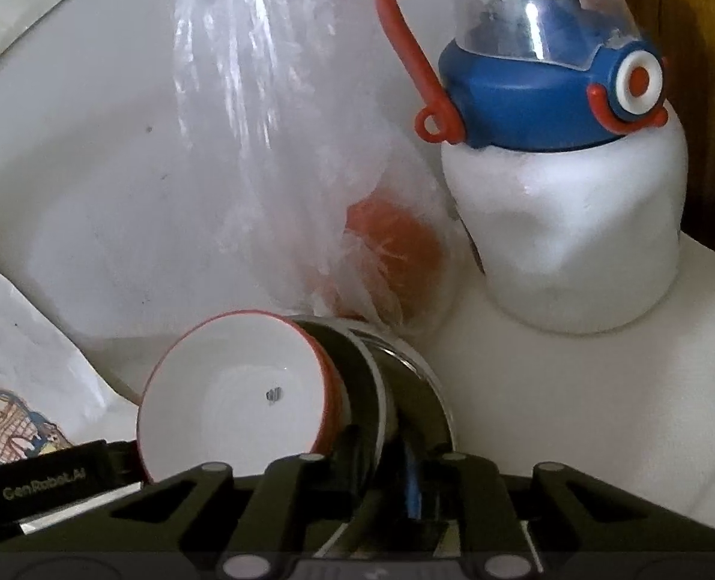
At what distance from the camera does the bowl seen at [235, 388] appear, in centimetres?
Measured from the camera, the bowl seen at [235, 388] is 16.5 centimeters away.
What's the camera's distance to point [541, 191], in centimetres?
The range from the camera to point [541, 191] is 14.6 centimeters.
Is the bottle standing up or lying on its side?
The bottle is standing upright.
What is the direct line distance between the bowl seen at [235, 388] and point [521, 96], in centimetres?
A string stretched from the bowl seen at [235, 388] to point [521, 96] would measure 14.8 centimeters.
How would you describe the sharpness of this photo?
The photo looks somewhat soft, with fine details smeared.
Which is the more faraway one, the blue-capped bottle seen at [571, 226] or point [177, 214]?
Comparing how far the blue-capped bottle seen at [571, 226] and point [177, 214] are from the camera, the farther is point [177, 214].
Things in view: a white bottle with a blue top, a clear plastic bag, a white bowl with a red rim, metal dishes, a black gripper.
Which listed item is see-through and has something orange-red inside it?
Bag
